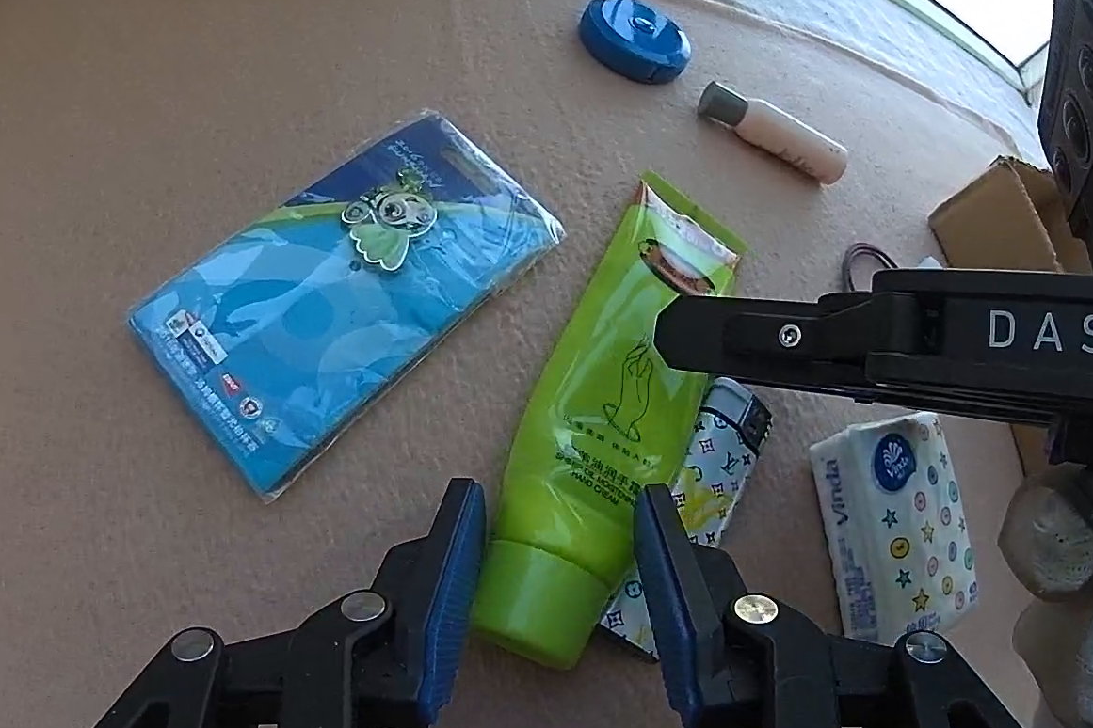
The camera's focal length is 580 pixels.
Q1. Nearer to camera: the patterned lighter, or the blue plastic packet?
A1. blue plastic packet

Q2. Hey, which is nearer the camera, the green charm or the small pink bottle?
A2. green charm

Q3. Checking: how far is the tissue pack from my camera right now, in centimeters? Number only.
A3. 15

